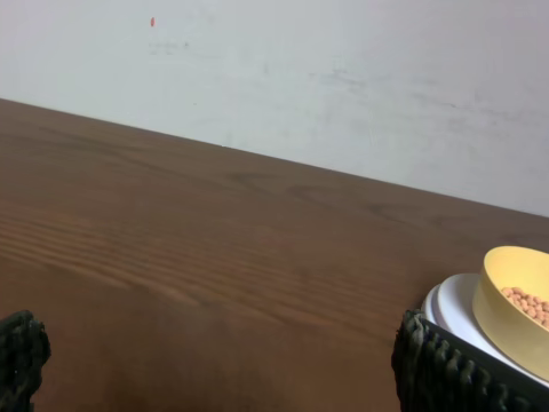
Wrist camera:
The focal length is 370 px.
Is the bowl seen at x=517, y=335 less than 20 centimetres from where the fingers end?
no
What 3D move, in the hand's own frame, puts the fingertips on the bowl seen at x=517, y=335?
right by 21.0 centimetres, then down by 12.7 centimetres, then forward by 12.5 centimetres
